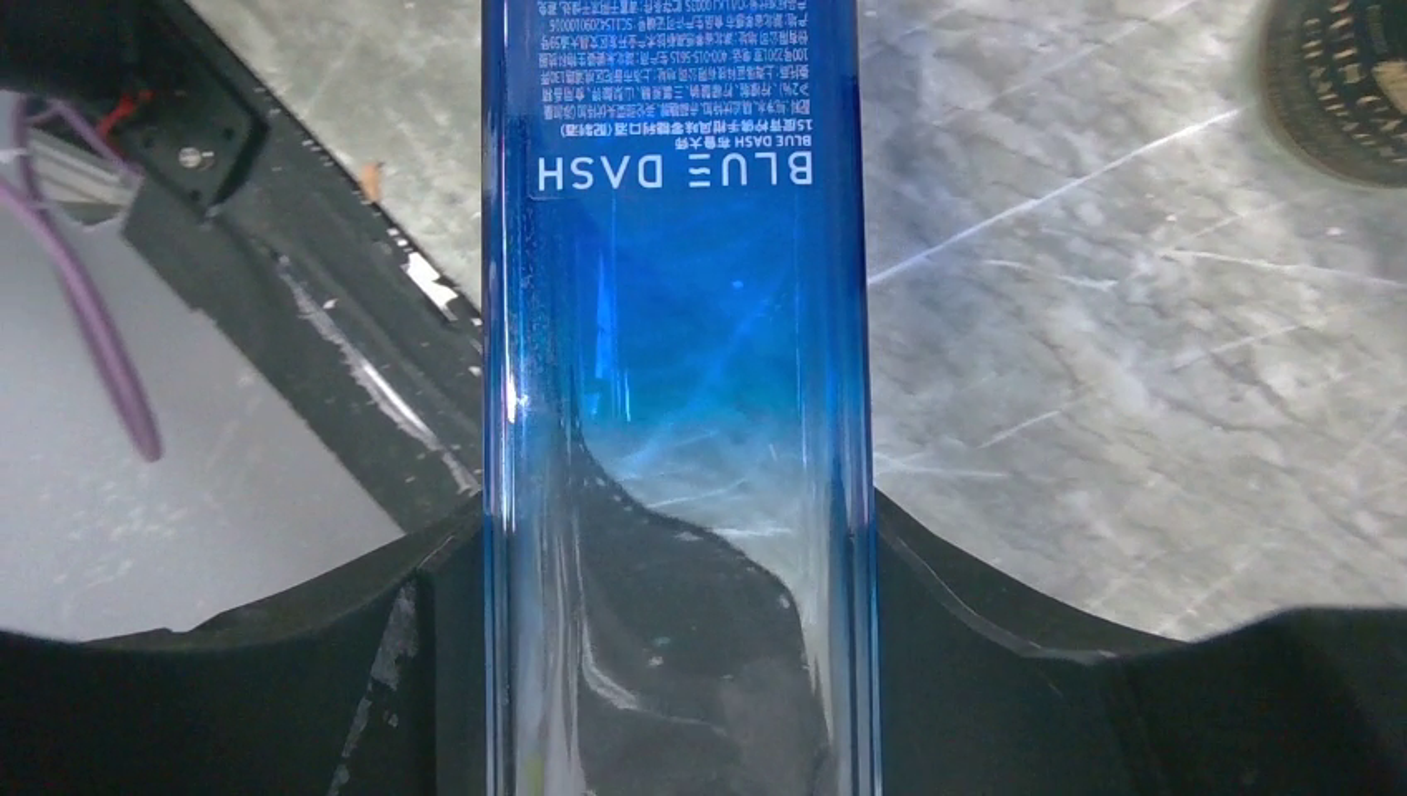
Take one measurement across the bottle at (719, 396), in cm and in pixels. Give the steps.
Physical span ≈ 5.6 cm
Endpoints: (487, 400), (867, 395)
Span in pixels = sqrt((867 - 487)^2 + (400 - 395)^2) = 380 px
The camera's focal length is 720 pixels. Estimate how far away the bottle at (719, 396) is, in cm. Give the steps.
Depth = focal length * physical span / span in pixels = 720 * 5.6 / 380 = 10.6 cm
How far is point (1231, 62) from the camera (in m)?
0.236
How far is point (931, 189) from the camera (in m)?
0.271
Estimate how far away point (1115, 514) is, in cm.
27.1
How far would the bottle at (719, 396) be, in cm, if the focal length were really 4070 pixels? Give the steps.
Depth = focal length * physical span / span in pixels = 4070 * 5.6 / 380 = 60.0 cm
